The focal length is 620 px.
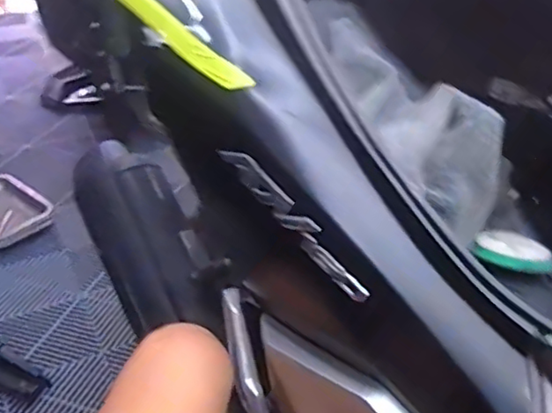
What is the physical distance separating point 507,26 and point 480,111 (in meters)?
0.308

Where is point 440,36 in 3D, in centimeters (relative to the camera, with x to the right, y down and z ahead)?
(24.1, -24.4, 92.0)

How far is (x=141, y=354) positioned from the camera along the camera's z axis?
0.556m

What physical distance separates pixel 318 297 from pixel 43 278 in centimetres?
115.9

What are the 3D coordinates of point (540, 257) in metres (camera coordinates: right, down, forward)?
(0.274, 0.053, 0.617)

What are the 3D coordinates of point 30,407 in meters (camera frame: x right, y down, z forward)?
(-0.482, 0.398, 1.202)

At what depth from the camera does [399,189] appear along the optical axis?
46.0 centimetres

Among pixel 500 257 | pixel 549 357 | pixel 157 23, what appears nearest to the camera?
pixel 549 357

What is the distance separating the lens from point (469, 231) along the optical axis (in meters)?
0.610

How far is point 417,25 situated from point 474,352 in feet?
2.019

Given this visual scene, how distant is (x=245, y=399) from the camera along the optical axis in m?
0.588

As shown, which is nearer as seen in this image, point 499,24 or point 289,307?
point 289,307

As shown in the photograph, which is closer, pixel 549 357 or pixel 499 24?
pixel 549 357

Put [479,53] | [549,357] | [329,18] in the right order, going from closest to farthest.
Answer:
[549,357] < [329,18] < [479,53]

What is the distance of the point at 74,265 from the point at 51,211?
210mm

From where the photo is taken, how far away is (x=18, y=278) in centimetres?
156.4

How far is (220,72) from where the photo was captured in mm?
528

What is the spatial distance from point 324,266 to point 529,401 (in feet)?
0.576

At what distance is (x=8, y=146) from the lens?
86.97 inches

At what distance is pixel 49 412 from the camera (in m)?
1.186

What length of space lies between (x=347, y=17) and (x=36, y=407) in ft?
3.046

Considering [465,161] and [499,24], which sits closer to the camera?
[465,161]

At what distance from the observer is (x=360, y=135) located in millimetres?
464
